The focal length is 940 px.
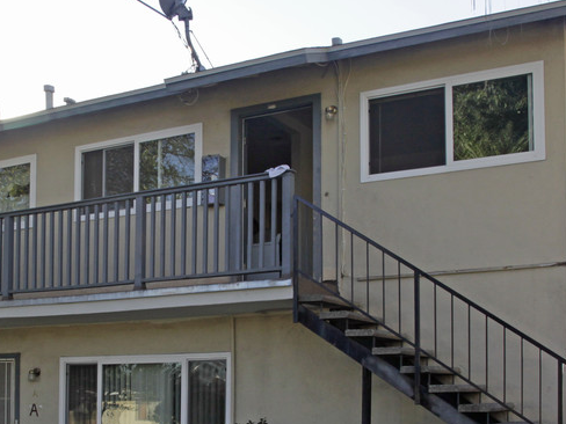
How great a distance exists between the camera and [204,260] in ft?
34.3

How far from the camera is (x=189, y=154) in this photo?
39.7ft

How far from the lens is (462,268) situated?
10.3 meters

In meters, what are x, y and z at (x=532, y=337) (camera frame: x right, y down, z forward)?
(2.53, 1.29, 9.77)

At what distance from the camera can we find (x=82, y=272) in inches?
474

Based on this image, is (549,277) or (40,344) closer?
(549,277)

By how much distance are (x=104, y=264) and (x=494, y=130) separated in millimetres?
4759

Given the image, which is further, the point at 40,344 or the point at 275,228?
the point at 40,344

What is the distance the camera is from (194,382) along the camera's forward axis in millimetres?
11485

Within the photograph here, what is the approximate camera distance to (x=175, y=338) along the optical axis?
11634mm

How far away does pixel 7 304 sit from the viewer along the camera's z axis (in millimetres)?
11684

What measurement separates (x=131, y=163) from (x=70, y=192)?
1.08m

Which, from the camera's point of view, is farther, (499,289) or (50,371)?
(50,371)

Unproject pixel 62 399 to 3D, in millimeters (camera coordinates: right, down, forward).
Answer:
(-3002, 2543, 12406)

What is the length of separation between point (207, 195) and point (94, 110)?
8.43ft

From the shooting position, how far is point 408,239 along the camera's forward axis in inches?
418

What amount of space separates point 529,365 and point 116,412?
5282 millimetres

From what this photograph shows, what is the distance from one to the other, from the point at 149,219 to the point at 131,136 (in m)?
1.41

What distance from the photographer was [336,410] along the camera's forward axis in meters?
10.5

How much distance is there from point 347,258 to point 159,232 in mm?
2465

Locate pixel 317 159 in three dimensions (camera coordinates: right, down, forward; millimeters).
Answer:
(391, -617, 11256)
